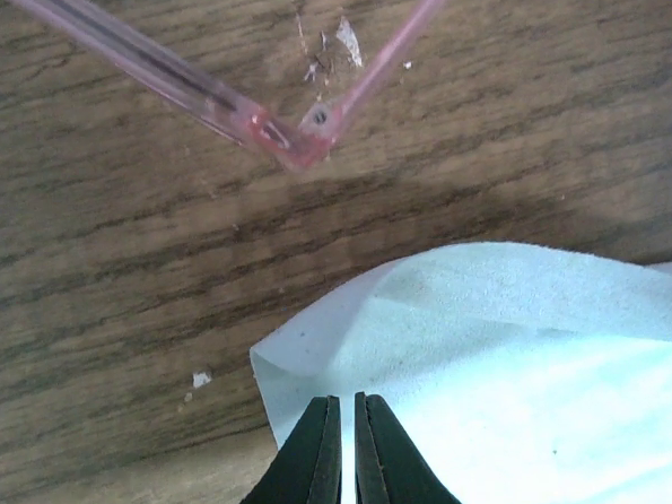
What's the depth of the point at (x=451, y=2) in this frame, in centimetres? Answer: It's about 10.4 cm away.
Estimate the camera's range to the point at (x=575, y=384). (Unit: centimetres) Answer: About 12.1 cm from the camera.
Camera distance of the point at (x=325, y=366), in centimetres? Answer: Roughly 10.4 cm from the viewpoint.
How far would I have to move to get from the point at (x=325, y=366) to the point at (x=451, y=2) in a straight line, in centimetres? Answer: Roughly 9.1 cm.
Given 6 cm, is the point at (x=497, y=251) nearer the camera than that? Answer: no
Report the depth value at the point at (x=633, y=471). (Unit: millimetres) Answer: The point at (x=633, y=471) sits about 130 mm away.
